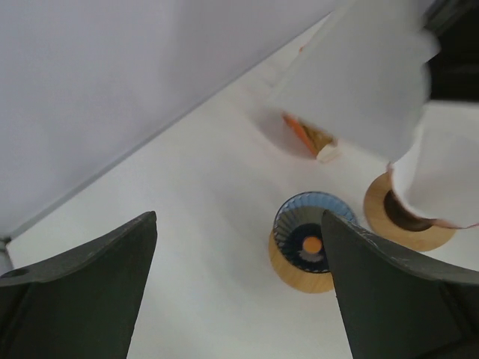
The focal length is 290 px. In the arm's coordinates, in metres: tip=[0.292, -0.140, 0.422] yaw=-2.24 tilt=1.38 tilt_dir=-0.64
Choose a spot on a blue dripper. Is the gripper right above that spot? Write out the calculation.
Blue dripper: pixel (310, 239)
Where the gripper would land: (282, 303)
Gap right in the picture ≈ 0.052 m
Gap up in the picture ≈ 0.065 m
Picture right, in the arm's axes = (cos(yaw), sin(yaw)) = (cos(-2.24), sin(-2.24)) = (-0.620, -0.784)
Picture up, in the arm's axes = (-sin(yaw), cos(yaw)) = (0.784, -0.620)
Move = gap right × picture right + gap up × picture up = 0.052 × (-0.620, -0.784) + 0.065 × (0.784, -0.620) = (0.019, -0.081) m
New position = tip + move = (0.292, -0.140) + (0.019, -0.081) = (0.311, -0.221) m
Distance to move = √(0.019² + (-0.081)²) = 0.083 m
Lined up (within 0.02 m)? 0.083 ≥ 0.02, so no
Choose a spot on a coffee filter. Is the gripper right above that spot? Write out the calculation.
Coffee filter: pixel (445, 172)
Where the gripper would land: (282, 303)
Gap right in the picture ≈ 0.197 m
Gap up in the picture ≈ 0.102 m
Picture right, in the arm's axes = (cos(yaw), sin(yaw)) = (cos(-2.24), sin(-2.24)) = (-0.620, -0.784)
Picture up, in the arm's axes = (-sin(yaw), cos(yaw)) = (0.784, -0.620)
Move = gap right × picture right + gap up × picture up = 0.197 × (-0.620, -0.784) + 0.102 × (0.784, -0.620) = (-0.042, -0.218) m
New position = tip + move = (0.292, -0.140) + (-0.042, -0.218) = (0.250, -0.358) m
Distance to move = √((-0.042)² + (-0.218)²) = 0.222 m
Lined up (within 0.02 m)? 0.222 ≥ 0.02, so no
